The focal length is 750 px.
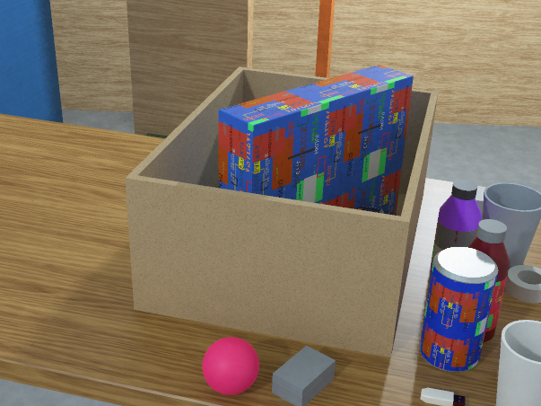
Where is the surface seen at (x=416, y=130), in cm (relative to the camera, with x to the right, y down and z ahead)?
(21.6, -10.7, 109.8)

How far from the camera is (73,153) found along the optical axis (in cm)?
125.0

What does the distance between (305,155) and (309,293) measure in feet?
0.564

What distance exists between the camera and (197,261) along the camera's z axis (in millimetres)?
822

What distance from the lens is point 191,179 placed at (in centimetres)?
97.5

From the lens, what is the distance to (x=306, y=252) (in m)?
0.779

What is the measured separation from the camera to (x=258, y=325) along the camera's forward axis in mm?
840

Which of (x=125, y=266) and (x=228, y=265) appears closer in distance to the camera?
(x=228, y=265)

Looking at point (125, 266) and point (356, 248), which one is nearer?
point (356, 248)

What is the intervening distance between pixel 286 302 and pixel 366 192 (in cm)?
24.5

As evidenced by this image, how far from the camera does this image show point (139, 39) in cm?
259.2

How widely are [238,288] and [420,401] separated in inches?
8.96

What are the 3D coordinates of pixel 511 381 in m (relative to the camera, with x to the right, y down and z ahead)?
(0.228, 0.168, 0.697)

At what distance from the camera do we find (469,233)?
2.996 feet

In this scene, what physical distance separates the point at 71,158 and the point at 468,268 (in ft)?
2.374

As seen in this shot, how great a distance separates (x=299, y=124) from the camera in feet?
2.799
